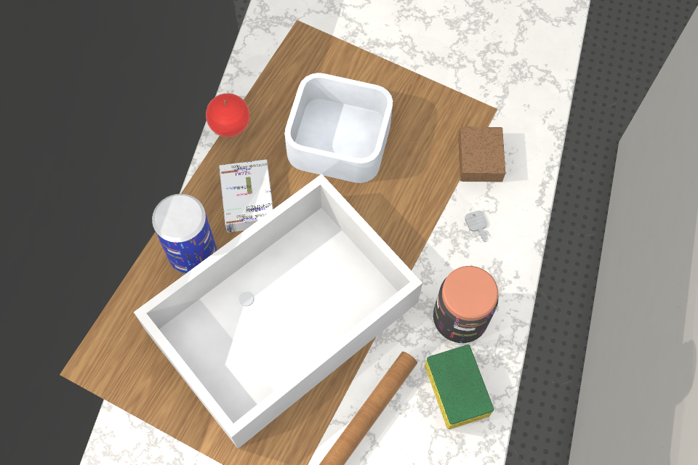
the box located at [481, 154] depth value (centimetres)	127.0
viewer distance to the sponge located at [459, 386] (centimetres)	113.0
3D dist the box located at [481, 154] to the sponge located at [459, 386] (centimetres)	33.5
depth at the jar located at [465, 304] (centimetres)	110.3
